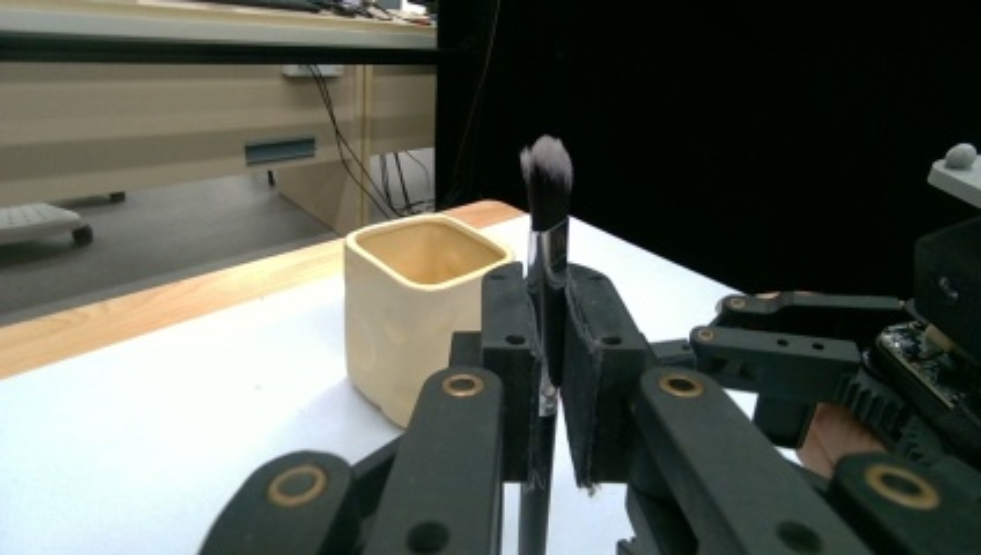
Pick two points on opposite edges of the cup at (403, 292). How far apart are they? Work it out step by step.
Real size ≈ 12.0 cm
Edges: (347, 368), (458, 221)
Apparent size = √((458 - 347)² + (368 - 221)²) = 184 px
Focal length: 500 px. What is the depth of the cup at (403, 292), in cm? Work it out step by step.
Distance from the camera = focal length · real size / apparent size = 500 · 12.0 / 184 = 32.6 cm
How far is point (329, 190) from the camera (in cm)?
184.5
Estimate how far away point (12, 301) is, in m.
1.31
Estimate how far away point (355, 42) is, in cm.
126.3
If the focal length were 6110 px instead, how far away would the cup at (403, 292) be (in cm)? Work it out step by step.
Distance from the camera = focal length · real size / apparent size = 6110 · 12.0 / 184 = 398.5 cm
